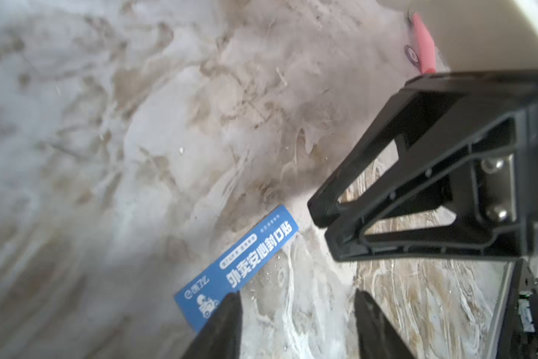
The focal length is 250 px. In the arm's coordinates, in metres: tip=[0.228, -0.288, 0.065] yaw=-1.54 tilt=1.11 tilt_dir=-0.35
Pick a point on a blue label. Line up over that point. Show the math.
Blue label: pixel (227, 275)
Going straight down, the gripper lands at: (240, 306)
Gap right in the image ≈ -0.010 m
Gap up in the image ≈ 0.013 m
Image right, in the arm's axes = (cos(yaw), sin(yaw)) = (cos(-1.54), sin(-1.54)) = (0.031, -1.000)
Image up, in the arm's axes = (-sin(yaw), cos(yaw)) = (1.000, 0.031)
Move = gap right × image right + gap up × image up = -0.010 × (0.031, -1.000) + 0.013 × (1.000, 0.031) = (0.013, 0.010) m
Goal = tip + move = (0.228, -0.288) + (0.013, 0.010) = (0.241, -0.278) m
Length of the move = √(0.013² + 0.010²) = 0.016 m
Lined up before the move (within 0.02 m)? 0.016 < 0.02, so yes
